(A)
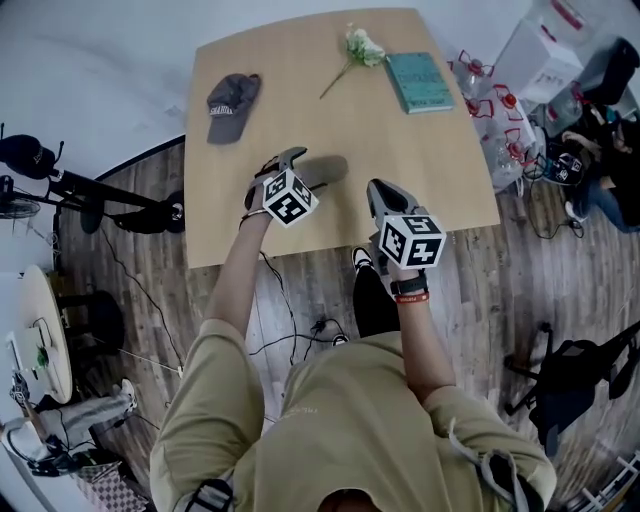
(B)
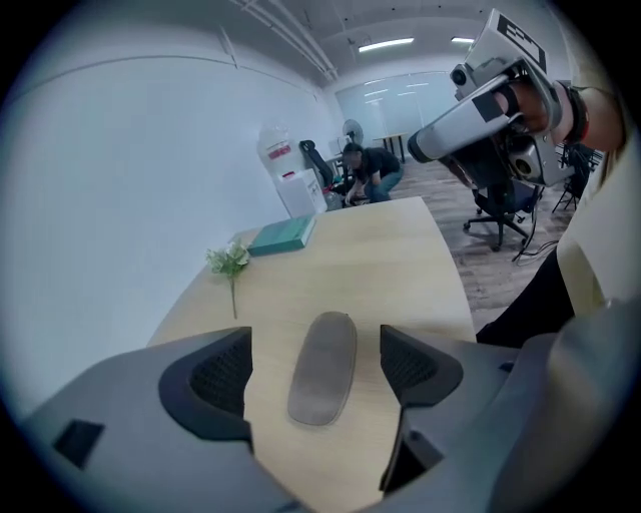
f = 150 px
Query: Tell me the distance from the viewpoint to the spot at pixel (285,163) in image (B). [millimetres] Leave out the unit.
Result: 1261
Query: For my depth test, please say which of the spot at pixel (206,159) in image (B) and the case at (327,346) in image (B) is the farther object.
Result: spot at pixel (206,159) in image (B)
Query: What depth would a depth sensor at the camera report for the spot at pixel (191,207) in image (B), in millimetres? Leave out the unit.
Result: 715
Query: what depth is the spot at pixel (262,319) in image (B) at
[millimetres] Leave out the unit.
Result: 346
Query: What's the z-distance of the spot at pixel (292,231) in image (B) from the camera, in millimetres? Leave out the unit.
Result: 553
